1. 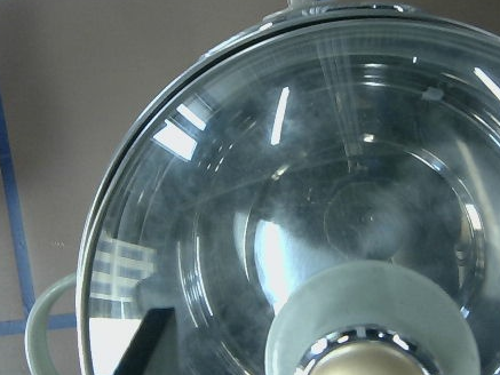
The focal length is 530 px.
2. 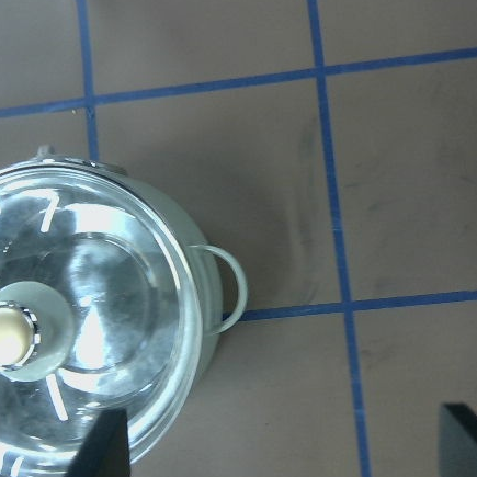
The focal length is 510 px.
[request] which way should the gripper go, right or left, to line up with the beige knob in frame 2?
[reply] left
